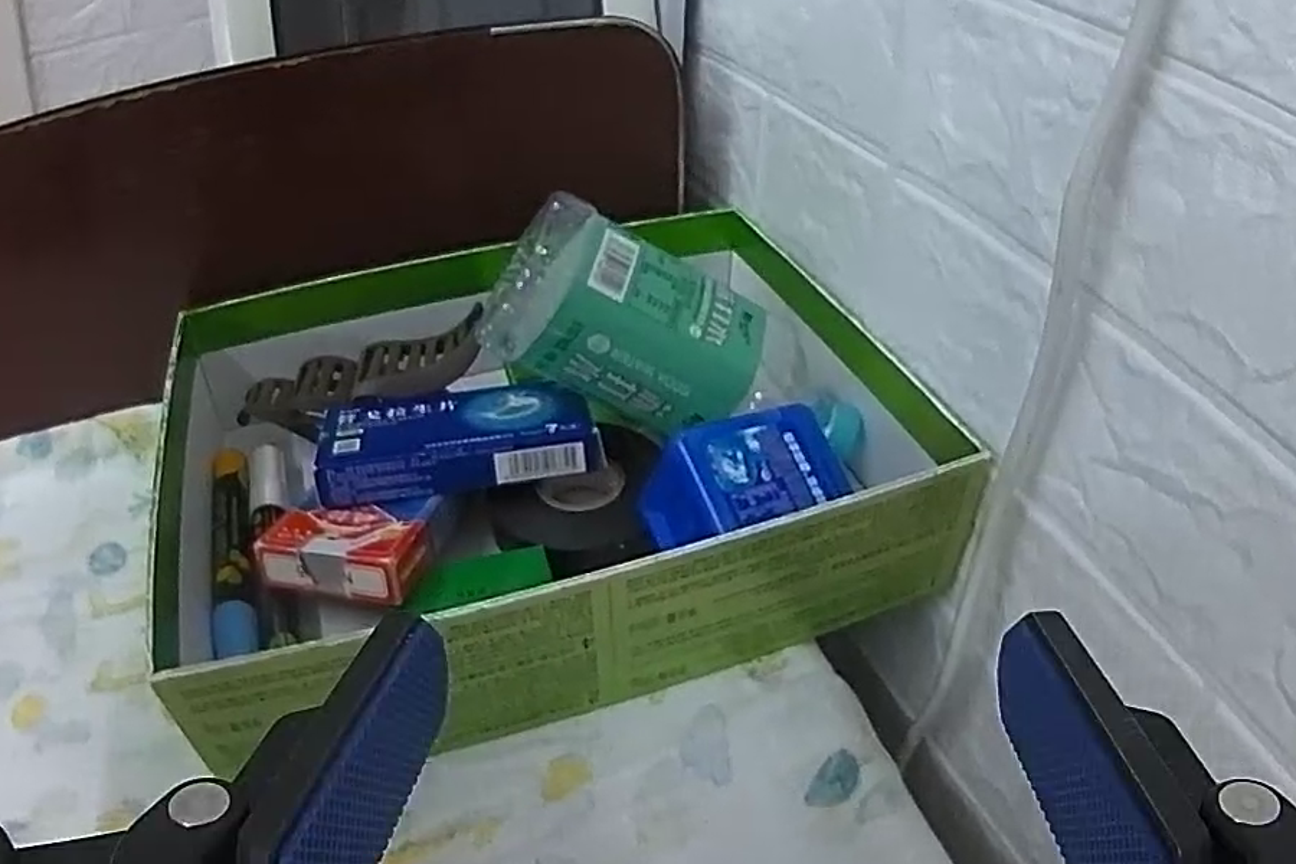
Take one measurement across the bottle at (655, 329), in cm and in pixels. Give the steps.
True size ≈ 6.1 cm
Opposite edges: (611, 408), (692, 264)
Size in pixels = √((692 - 611)² + (408 - 264)²) = 165 px
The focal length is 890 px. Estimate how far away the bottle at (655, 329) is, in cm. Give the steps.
Distance from the camera = focal length · true size / size in pixels = 890 · 6.1 / 165 = 32.9 cm
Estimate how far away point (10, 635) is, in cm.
27.1
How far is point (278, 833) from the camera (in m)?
0.067
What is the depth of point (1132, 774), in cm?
7.6
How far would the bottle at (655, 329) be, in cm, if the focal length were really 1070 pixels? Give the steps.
Distance from the camera = focal length · true size / size in pixels = 1070 · 6.1 / 165 = 39.6 cm
